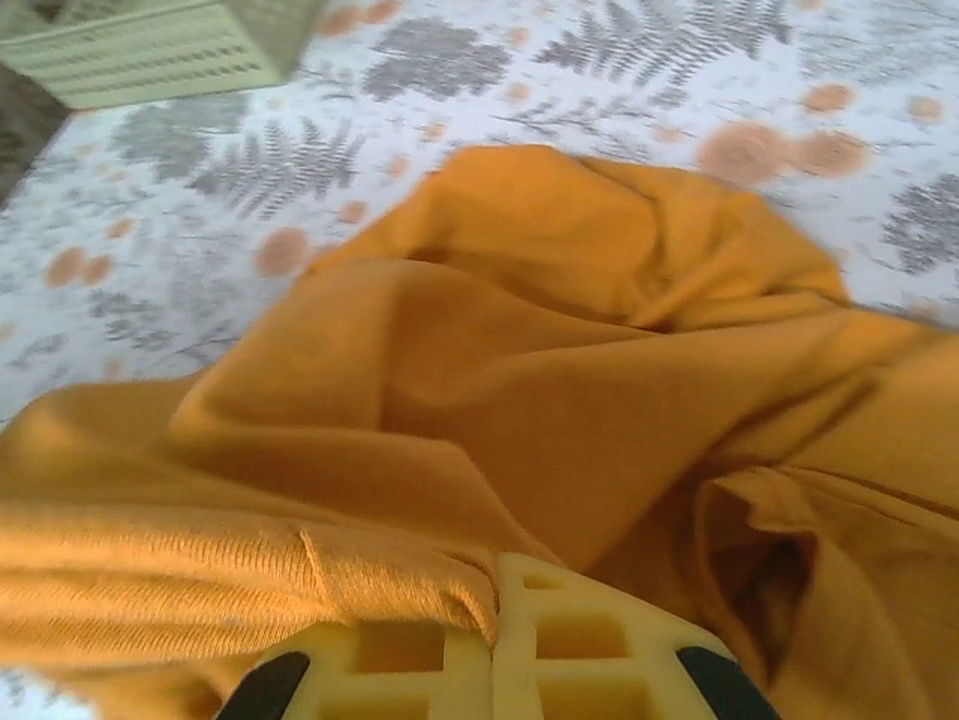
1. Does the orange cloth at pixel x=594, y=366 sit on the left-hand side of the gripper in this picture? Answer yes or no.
no
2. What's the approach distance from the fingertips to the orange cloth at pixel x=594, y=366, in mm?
114 mm forward.
